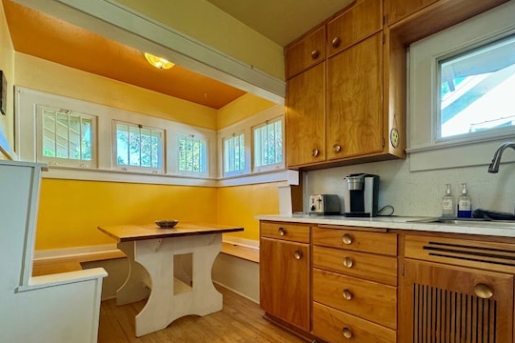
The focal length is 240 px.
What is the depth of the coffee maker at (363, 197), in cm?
180.5
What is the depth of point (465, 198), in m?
1.463
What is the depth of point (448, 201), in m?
1.531
